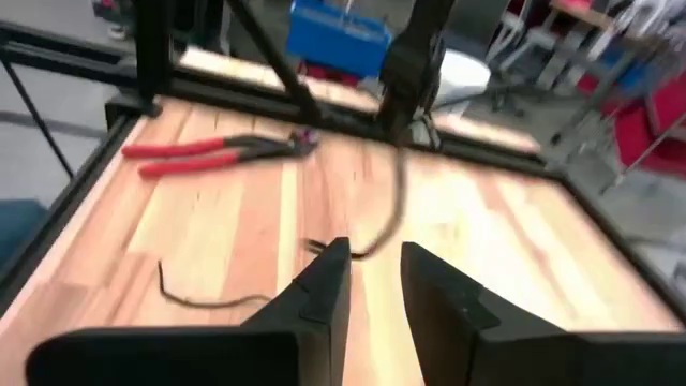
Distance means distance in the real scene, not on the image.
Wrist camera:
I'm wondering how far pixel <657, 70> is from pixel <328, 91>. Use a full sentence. Pixel <328, 91> and pixel <657, 70> sit about 315.1 centimetres from each other.
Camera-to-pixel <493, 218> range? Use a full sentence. Seen from the camera, pixel <493, 218> lies at a depth of 51.1 centimetres.
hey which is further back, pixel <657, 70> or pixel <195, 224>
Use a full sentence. Comparing how far pixel <657, 70> and pixel <195, 224> are from the camera, the farther is pixel <657, 70>.
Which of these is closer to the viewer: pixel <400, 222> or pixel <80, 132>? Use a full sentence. Between pixel <400, 222> and pixel <80, 132>, the lens is nearest to pixel <400, 222>.
